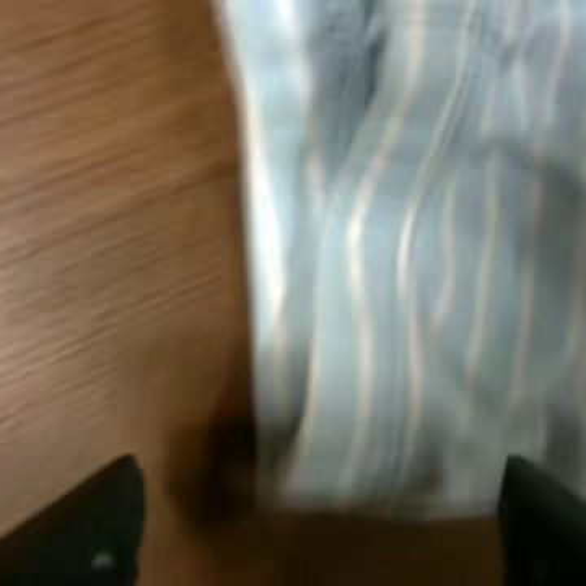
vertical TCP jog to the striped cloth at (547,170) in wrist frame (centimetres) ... 4.6 up
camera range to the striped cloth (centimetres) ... 11.4
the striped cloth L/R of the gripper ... right
